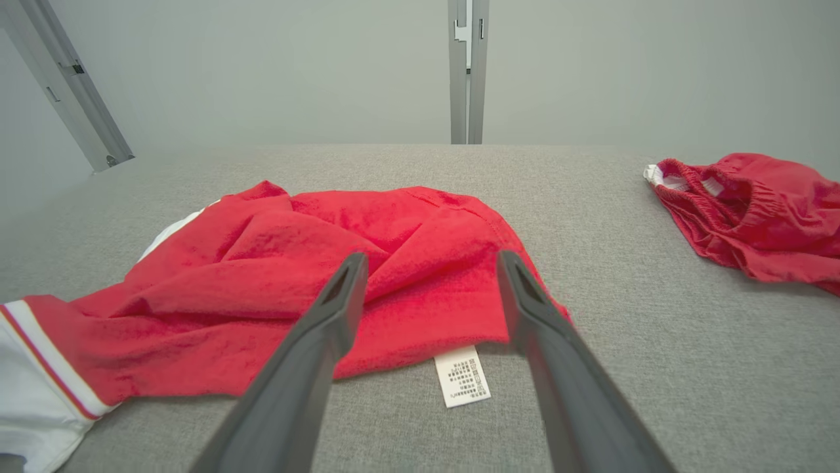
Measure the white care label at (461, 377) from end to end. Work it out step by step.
Real size ≈ 3.0 cm
Endpoints: (455, 350), (468, 402)
Size in pixels = √((468 - 455)² + (402 - 350)²) = 54 px
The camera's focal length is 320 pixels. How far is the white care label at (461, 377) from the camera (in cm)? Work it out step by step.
Distance = focal length × real size / size in pixels = 320 × 3.0 / 54 = 17.8 cm
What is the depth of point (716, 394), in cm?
17.1
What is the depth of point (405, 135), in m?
0.795
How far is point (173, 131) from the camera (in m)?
0.889
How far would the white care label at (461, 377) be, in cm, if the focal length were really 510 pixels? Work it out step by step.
Distance = focal length × real size / size in pixels = 510 × 3.0 / 54 = 28.3 cm
